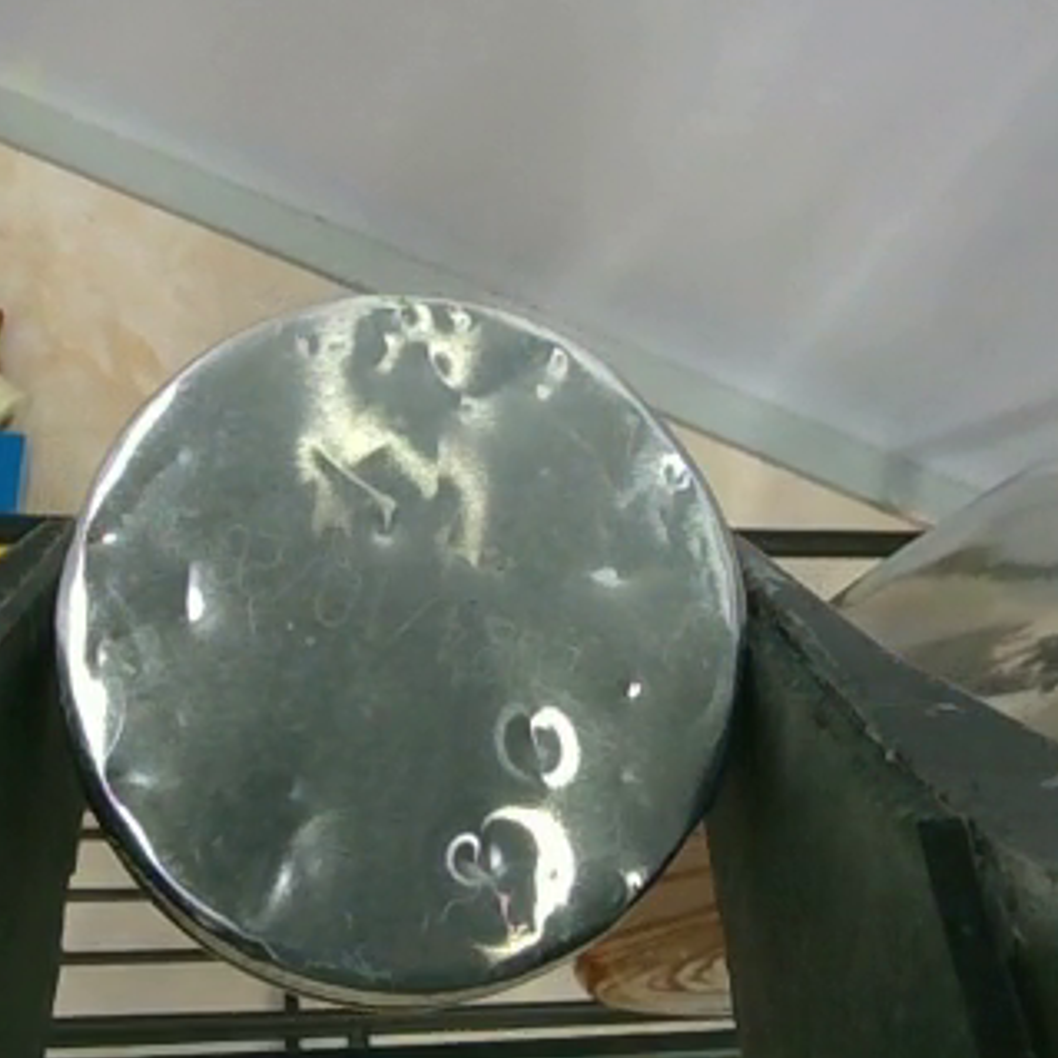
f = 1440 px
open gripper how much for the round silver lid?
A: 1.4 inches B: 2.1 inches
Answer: B
